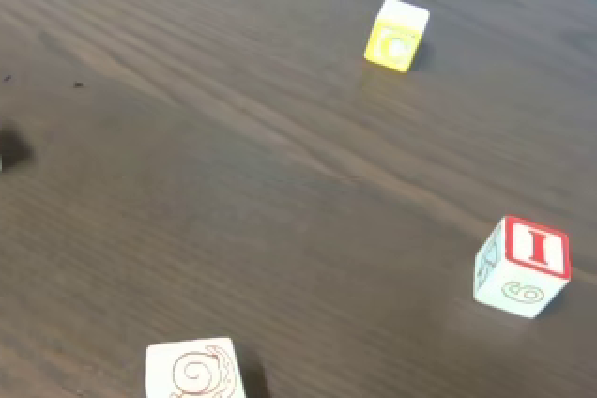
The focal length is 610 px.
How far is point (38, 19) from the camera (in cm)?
36.8
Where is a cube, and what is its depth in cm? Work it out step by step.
Pixel: (524, 258)
Endpoints: (510, 312), (536, 224)
Size in the image = √((536 - 510)² + (312 - 224)²) = 92 px
Physical size ≈ 4.1 cm
Depth = focal length × physical size / size in the image = 610 × 4.1 / 92 = 27.2 cm
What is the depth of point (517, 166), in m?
0.350
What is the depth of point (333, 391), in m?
0.242
